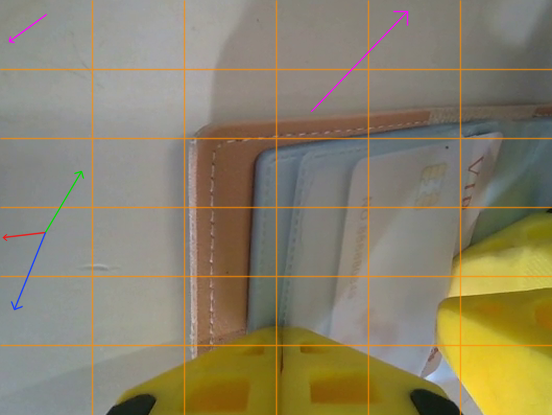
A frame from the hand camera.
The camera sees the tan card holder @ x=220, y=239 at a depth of 7.9 cm.
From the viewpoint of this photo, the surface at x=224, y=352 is 7.9 cm away.
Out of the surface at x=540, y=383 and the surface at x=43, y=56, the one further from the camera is the surface at x=540, y=383.
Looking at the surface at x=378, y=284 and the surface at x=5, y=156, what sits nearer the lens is the surface at x=5, y=156.
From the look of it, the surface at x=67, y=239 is 7.0 cm from the camera.
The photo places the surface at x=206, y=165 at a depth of 7.4 cm.
